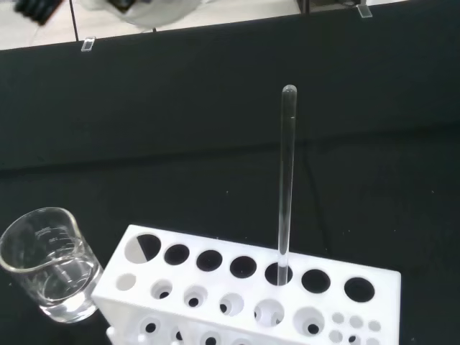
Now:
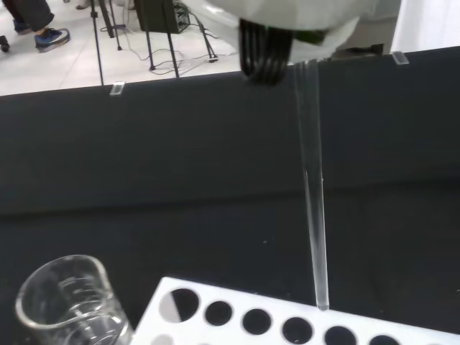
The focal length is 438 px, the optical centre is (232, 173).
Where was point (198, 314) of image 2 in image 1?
[159, 255]
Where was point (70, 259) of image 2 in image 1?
[43, 211]
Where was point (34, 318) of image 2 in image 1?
[13, 264]
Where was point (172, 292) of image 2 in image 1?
[137, 238]
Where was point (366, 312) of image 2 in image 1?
[313, 251]
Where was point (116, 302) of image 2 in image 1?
[88, 248]
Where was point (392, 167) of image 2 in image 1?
[348, 121]
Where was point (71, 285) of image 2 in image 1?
[47, 234]
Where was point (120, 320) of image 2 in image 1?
[93, 265]
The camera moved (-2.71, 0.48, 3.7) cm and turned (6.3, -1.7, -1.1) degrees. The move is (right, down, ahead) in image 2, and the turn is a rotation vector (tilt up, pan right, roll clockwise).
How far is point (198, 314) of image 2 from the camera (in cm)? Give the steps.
In image 1: (159, 255)
Lens distortion: small
With the camera's turn undone = (159, 255) rotated by (-6.3, 1.7, 1.1) degrees = (168, 304)
Disparity in x = 168 - 198 = -30 px
Pixels from centre = 168 - 232 = -64 px
Depth = (focal length * move right - pixels from centre * move ahead) / disparity = (438 * (-2.71) - (-64) * 3.7) / (-30) = (-1186.98 - (-236.8)) / (-30) = -950.18 / (-30) = 31.7 cm
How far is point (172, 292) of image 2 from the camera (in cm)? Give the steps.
In image 1: (137, 238)
Lens distortion: small
With the camera's turn undone = (137, 238) rotated by (-6.3, 1.7, 1.1) degrees = (147, 286)
Disparity in x = 147 - 172 = -25 px
Pixels from centre = 147 - 232 = -85 px
Depth = (focal length * move right - pixels from centre * move ahead) / disparity = (438 * (-2.71) - (-85) * 3.7) / (-25) = (-1186.98 - (-314.5)) / (-25) = -872.48 / (-25) = 34.9 cm
